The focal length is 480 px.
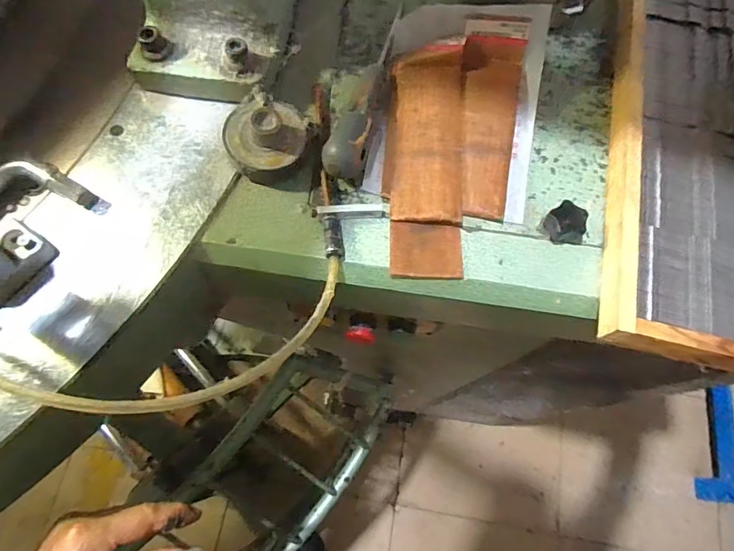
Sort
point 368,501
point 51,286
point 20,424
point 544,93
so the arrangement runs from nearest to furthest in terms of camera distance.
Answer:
point 20,424
point 51,286
point 544,93
point 368,501

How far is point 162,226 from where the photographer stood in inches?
14.28

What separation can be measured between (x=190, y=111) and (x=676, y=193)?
0.41 m

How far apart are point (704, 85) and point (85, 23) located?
1.910 feet

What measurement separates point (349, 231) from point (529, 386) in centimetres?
57.3

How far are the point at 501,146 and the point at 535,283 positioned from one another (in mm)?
117

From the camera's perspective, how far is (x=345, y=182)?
1.280ft

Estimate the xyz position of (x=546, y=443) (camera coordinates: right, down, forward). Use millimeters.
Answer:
(566, 532, 1519)

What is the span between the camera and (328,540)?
139.8 cm

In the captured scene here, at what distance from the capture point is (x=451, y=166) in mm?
387

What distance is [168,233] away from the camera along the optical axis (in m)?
0.36

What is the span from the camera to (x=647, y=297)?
360 mm

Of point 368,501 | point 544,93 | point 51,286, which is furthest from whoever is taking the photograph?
point 368,501

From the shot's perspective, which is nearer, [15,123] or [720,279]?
[720,279]

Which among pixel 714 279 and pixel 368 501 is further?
pixel 368 501

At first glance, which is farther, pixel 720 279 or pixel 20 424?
pixel 720 279

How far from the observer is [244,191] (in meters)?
0.38

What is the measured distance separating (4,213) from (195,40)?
7.97 inches

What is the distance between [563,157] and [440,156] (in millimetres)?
114

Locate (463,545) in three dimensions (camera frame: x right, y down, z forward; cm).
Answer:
(29.0, 81.6, 144.7)

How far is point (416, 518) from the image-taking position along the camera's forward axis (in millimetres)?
1463

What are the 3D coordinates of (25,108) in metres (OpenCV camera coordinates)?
(-0.303, -0.148, 0.414)

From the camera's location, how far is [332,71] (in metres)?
0.43
